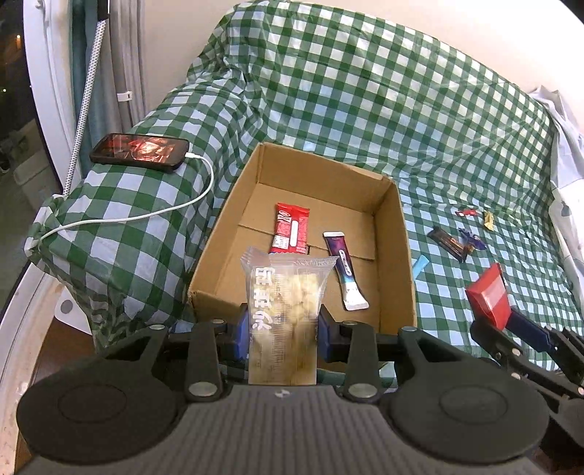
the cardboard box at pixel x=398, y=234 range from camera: 42.0 centimeters
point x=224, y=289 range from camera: 39.7 centimeters
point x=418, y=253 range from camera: 55.1 centimeters
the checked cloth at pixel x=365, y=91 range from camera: 63.9 centimeters
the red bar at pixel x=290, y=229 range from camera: 47.8 centimeters
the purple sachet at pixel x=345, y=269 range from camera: 44.2 centimeters
